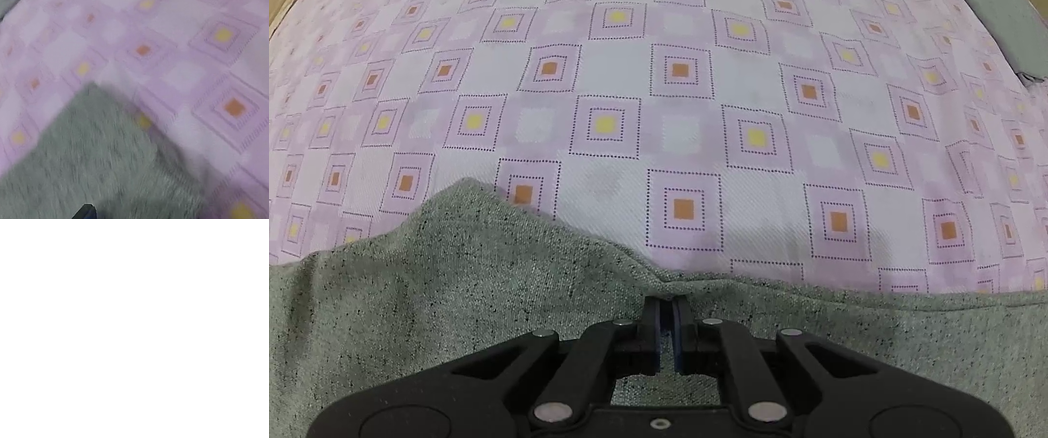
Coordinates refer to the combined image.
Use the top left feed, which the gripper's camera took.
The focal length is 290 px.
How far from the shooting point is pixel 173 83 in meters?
0.18

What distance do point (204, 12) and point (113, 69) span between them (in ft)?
0.25

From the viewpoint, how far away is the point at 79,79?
0.22 meters

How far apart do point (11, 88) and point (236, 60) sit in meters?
0.20

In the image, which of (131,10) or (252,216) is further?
(131,10)

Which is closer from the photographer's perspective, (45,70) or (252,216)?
(252,216)

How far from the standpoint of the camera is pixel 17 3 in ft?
1.21

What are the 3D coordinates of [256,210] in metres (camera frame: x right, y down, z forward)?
(0.055, 0.044, 0.120)

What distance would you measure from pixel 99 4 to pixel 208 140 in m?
0.18

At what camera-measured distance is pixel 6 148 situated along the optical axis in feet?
0.73

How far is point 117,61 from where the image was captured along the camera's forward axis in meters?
0.21

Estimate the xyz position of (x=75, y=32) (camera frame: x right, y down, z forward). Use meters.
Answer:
(-0.053, -0.071, 0.260)

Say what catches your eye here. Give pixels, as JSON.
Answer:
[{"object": "pants", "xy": [96, 165]}]

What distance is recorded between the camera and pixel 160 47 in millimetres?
202

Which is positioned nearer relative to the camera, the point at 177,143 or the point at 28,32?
the point at 177,143

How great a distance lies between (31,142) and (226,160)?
0.467ft

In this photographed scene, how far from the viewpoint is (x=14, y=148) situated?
0.718ft

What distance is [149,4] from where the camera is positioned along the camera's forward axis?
0.23 meters
